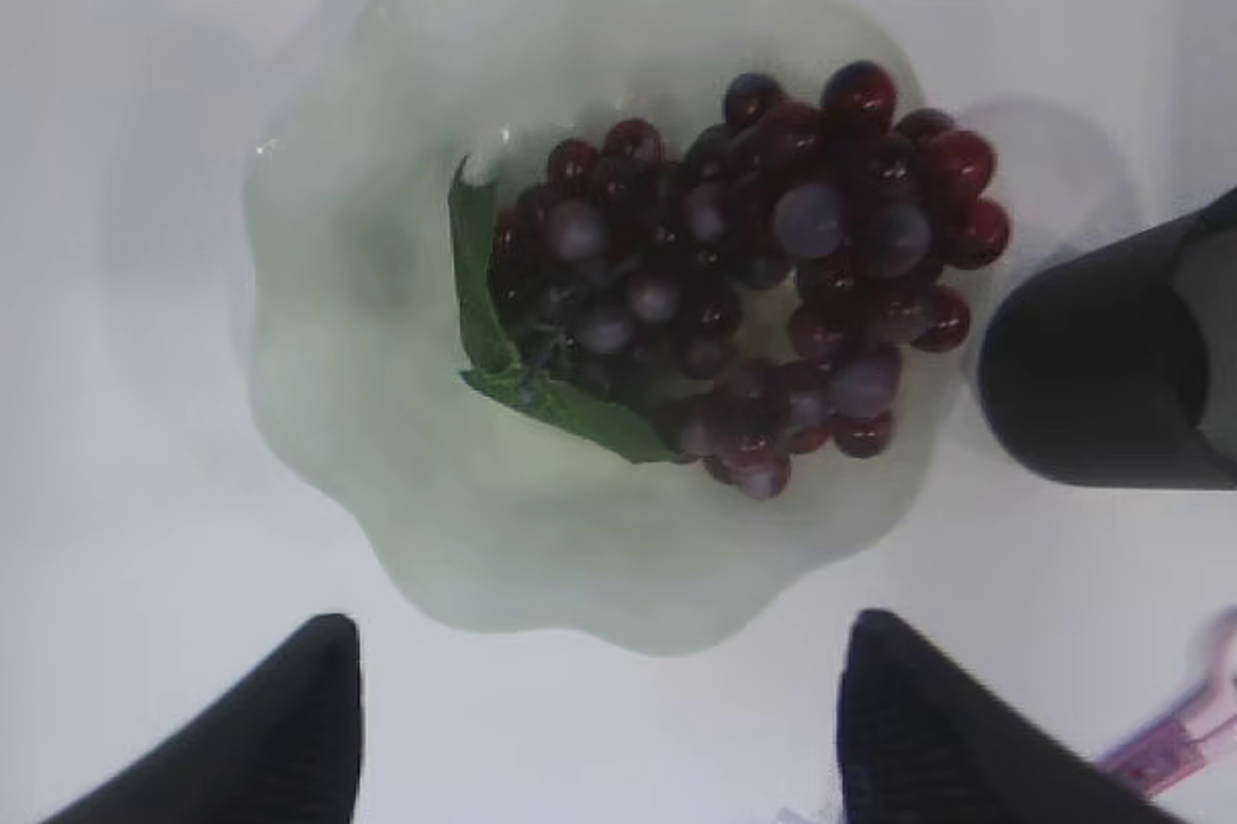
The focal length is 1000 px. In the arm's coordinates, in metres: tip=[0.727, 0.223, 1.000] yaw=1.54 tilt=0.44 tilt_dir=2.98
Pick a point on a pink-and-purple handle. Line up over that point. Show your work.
Pink-and-purple handle: pixel (1176, 737)
Going straight down, the gripper lands at: (555, 562)
Error right in the image ≈ 0.216 m
Error up in the image ≈ -0.060 m
Image right, in the arm's axes = (cos(yaw), sin(yaw)) = (cos(1.54), sin(1.54)) = (0.031, 1.000)
Image up, in the arm's axes = (-sin(yaw), cos(yaw)) = (-1.000, 0.031)
Move = error right * image right + error up * image up = 0.216 * (0.031, 1.000) + (-0.060) * (-1.000, 0.031) = (0.067, 0.214) m
Goal = tip + move = (0.727, 0.223) + (0.067, 0.214) = (0.794, 0.437) m
Distance to move = sqrt(0.067^2 + 0.214^2) = 0.224 m
Lined up before the move (within 0.02 m)? 0.224 >= 0.02, so no
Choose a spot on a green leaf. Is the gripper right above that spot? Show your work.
Green leaf: pixel (524, 358)
Going straight down, the gripper lands at: (555, 562)
Error right in the image ≈ -0.011 m
Error up in the image ≈ 0.061 m
Image right, in the arm's axes = (cos(yaw), sin(yaw)) = (cos(1.54), sin(1.54)) = (0.031, 1.000)
Image up, in the arm's axes = (-sin(yaw), cos(yaw)) = (-1.000, 0.031)
Move = error right * image right + error up * image up = -0.011 * (0.031, 1.000) + 0.061 * (-1.000, 0.031) = (-0.061, -0.009) m
Goal = tip + move = (0.727, 0.223) + (-0.061, -0.009) = (0.666, 0.214) m
Distance to move = sqrt((-0.061)^2 + (-0.009)^2) = 0.062 m
Lined up (within 0.02 m)? 0.062 >= 0.02, so no
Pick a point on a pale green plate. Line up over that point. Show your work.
Pale green plate: pixel (401, 369)
Going straight down, the gripper lands at: (555, 562)
Error right in the image ≈ -0.051 m
Error up in the image ≈ 0.061 m
Image right, in the arm's axes = (cos(yaw), sin(yaw)) = (cos(1.54), sin(1.54)) = (0.031, 1.000)
Image up, in the arm's axes = (-sin(yaw), cos(yaw)) = (-1.000, 0.031)
Move = error right * image right + error up * image up = -0.051 * (0.031, 1.000) + 0.061 * (-1.000, 0.031) = (-0.063, -0.049) m
Goal = tip + move = (0.727, 0.223) + (-0.063, -0.049) = (0.664, 0.174) m
Distance to move = sqrt((-0.063)^2 + (-0.049)^2) = 0.080 m
Lined up before the move (within 0.02 m)? 0.080 >= 0.02, so no
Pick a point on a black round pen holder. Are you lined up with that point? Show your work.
Black round pen holder: pixel (1125, 358)
Going straight down, the gripper lands at: (555, 562)
Error right in the image ≈ 0.149 m
Error up in the image ≈ 0.059 m
Image right, in the arm's axes = (cos(yaw), sin(yaw)) = (cos(1.54), sin(1.54)) = (0.031, 1.000)
Image up, in the arm's axes = (-sin(yaw), cos(yaw)) = (-1.000, 0.031)
Move = error right * image right + error up * image up = 0.149 * (0.031, 1.000) + 0.059 * (-1.000, 0.031) = (-0.054, 0.151) m
Goal = tip + move = (0.727, 0.223) + (-0.054, 0.151) = (0.673, 0.374) m
Distance to move = sqrt((-0.054)^2 + 0.151^2) = 0.160 m
Lined up (within 0.02 m)? 0.160 >= 0.02, so no
